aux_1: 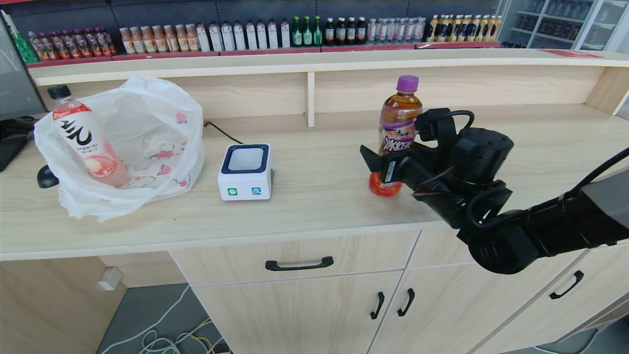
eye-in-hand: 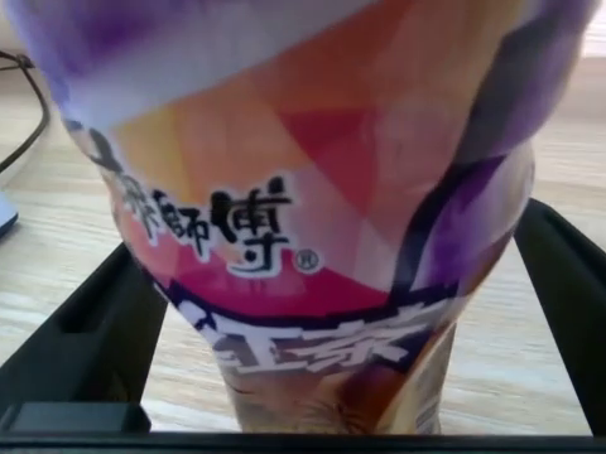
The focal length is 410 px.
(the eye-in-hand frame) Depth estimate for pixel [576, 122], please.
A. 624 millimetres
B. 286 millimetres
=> B. 286 millimetres
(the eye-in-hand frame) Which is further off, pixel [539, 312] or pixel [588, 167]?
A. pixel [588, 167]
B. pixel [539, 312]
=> A. pixel [588, 167]
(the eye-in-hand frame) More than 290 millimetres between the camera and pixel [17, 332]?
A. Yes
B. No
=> B. No
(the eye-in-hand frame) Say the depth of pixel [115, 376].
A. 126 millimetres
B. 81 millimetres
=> B. 81 millimetres
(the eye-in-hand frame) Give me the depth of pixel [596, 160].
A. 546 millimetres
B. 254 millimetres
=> B. 254 millimetres
